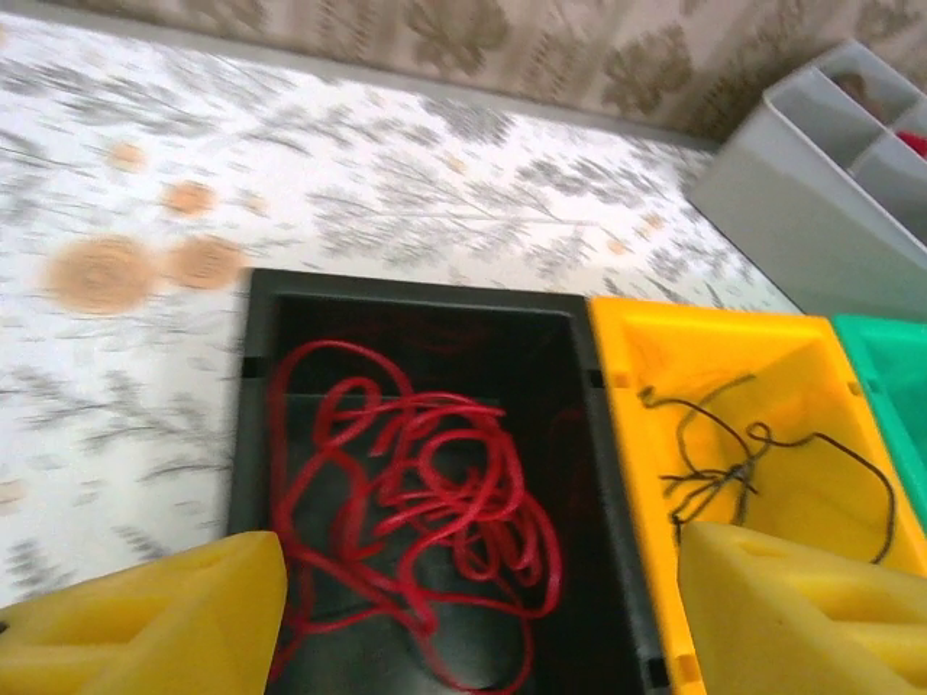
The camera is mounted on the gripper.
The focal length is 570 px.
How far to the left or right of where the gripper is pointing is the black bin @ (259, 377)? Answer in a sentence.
Centering the tool tip on the black bin @ (259, 377) calls for a sideways translation of 6.1cm left.
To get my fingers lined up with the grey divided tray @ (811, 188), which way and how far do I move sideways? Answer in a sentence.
Laterally, the grey divided tray @ (811, 188) lies away from the gripper tips by 19.3cm right.
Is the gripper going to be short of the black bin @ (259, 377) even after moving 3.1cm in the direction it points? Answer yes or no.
yes
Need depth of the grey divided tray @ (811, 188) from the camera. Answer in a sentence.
From the lens, the grey divided tray @ (811, 188) is about 31.8cm away.
